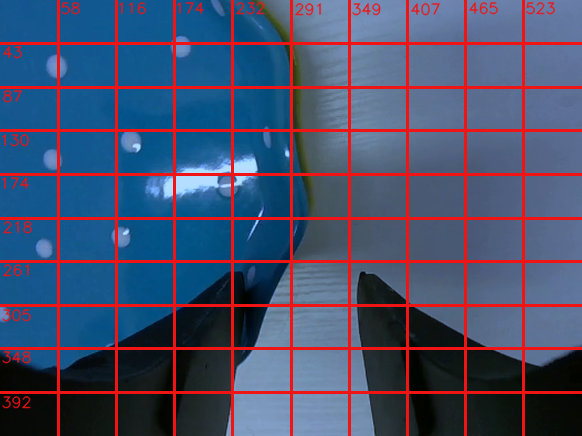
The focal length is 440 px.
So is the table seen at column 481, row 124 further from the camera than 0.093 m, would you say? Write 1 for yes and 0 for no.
1
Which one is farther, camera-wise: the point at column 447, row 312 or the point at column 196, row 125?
point at column 447, row 312
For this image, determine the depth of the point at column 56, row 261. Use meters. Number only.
0.168
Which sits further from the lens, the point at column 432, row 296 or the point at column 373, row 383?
point at column 432, row 296
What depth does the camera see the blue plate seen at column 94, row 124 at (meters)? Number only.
0.153
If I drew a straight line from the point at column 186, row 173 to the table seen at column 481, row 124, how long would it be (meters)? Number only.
0.105
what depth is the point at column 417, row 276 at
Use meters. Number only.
0.172
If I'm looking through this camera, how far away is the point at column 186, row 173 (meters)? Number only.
0.152
